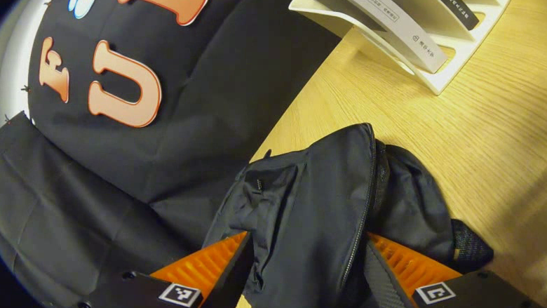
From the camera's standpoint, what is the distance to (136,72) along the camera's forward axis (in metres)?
0.572

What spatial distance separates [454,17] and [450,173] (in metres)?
0.187

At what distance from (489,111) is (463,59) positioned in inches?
3.42

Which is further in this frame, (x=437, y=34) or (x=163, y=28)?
(x=163, y=28)

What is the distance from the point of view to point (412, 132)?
0.689 ft

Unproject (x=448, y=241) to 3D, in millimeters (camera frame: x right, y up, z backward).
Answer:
(121, -74, -112)

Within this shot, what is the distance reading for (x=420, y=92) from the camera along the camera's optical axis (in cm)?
21.7

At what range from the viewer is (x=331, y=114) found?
401 millimetres

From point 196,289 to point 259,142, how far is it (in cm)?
72.6

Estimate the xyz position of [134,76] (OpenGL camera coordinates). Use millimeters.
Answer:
(-451, 271, -578)

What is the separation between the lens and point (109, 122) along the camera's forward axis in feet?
2.247

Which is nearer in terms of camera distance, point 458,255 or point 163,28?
point 458,255

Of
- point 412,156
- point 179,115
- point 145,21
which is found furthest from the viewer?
point 179,115

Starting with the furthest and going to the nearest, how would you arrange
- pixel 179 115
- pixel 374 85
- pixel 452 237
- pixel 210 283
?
1. pixel 179 115
2. pixel 374 85
3. pixel 452 237
4. pixel 210 283

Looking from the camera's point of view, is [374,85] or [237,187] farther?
[237,187]

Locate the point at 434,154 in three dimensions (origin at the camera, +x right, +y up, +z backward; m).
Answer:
(0.151, -0.001, -0.173)

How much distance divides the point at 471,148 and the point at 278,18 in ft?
1.879

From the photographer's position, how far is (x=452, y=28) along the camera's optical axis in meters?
0.154

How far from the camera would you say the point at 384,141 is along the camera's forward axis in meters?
0.247

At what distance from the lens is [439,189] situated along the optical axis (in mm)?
146

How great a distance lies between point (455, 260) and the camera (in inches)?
4.00

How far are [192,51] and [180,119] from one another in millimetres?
266

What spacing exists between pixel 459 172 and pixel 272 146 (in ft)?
1.746
